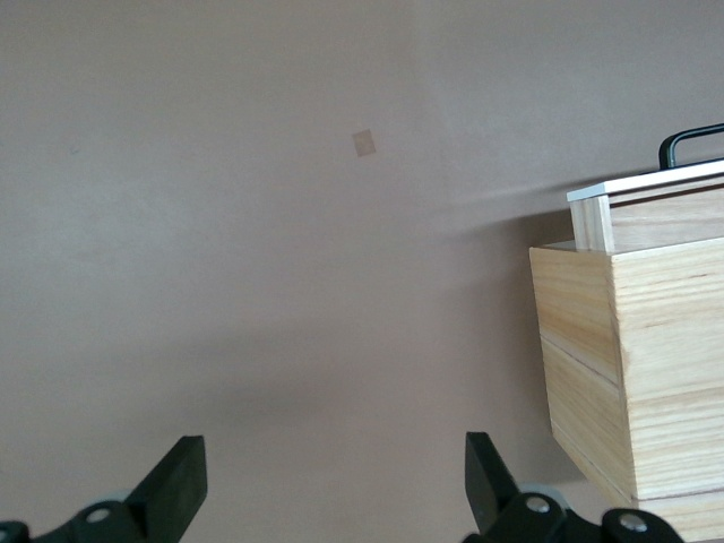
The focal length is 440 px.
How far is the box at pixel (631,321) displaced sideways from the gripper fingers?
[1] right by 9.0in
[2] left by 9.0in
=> 1
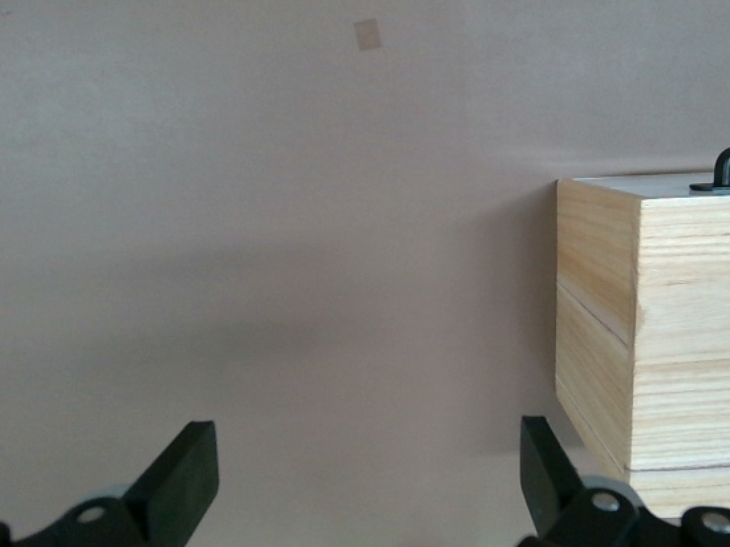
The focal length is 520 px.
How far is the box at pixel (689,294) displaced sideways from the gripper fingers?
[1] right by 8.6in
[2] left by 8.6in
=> 1
